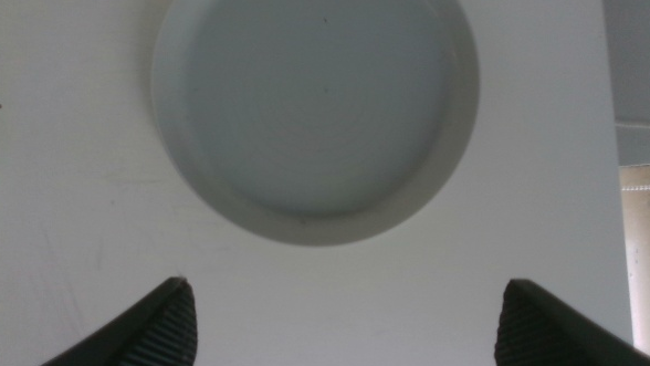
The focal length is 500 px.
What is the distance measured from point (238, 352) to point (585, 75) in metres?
0.265

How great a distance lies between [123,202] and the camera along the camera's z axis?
30.4 cm

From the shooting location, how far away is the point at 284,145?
301 mm

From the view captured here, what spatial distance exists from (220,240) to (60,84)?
136mm

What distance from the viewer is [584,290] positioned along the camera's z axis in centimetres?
30.1

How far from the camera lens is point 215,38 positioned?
0.302 m

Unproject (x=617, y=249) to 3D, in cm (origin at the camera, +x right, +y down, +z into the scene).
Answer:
(17.4, 3.9, 30.1)

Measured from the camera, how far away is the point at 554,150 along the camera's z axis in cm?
29.8

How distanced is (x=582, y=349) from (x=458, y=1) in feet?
0.787

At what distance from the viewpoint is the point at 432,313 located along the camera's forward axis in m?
0.303

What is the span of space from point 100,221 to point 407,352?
0.202 m

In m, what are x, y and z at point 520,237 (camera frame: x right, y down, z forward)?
(0.117, 0.032, 0.301)

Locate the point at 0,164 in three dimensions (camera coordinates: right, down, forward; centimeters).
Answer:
(-19.7, -1.1, 30.4)

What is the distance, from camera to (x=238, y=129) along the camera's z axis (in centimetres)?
30.2

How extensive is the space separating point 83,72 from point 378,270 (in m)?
0.216

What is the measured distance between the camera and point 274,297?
0.304m

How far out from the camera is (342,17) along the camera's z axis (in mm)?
300

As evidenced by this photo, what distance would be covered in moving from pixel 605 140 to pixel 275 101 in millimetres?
197
